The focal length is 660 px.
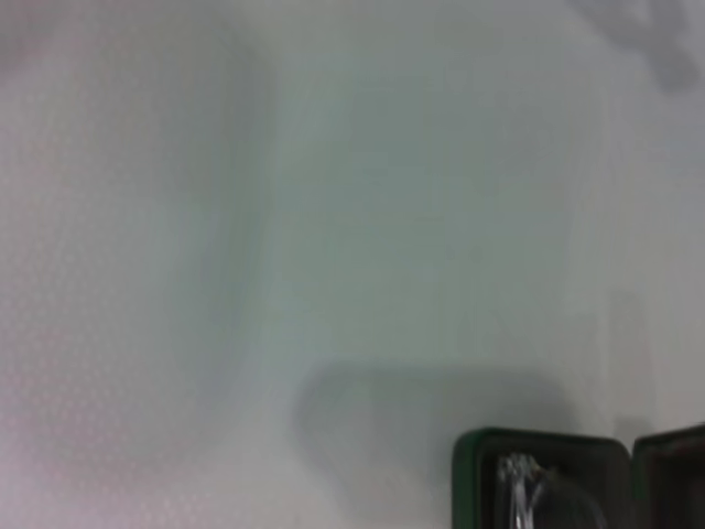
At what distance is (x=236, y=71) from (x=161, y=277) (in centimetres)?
8.3

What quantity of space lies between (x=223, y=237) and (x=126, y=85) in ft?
0.201

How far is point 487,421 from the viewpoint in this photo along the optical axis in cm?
23.6

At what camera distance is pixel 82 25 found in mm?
227

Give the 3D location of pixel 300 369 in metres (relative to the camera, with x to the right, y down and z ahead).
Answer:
(-0.019, 0.034, 0.217)

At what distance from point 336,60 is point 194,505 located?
0.553ft

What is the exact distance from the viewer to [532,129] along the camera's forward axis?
0.944 feet

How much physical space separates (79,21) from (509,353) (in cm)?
19.0

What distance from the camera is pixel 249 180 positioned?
23.2 cm

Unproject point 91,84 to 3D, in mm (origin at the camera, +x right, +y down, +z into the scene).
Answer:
(-88, -60, 222)

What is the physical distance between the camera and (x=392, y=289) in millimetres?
238

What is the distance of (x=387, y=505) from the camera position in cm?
21.4

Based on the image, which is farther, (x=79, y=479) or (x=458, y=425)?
(x=458, y=425)

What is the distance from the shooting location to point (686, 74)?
0.338m

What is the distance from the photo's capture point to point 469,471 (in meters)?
0.218

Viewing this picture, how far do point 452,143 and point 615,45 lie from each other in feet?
0.386

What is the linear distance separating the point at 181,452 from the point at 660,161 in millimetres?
244

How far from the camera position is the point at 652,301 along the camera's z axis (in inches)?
11.06

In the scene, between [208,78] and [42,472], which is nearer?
[42,472]

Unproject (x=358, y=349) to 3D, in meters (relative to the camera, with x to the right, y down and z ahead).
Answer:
(0.000, 0.029, 0.227)

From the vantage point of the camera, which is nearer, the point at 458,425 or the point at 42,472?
the point at 42,472
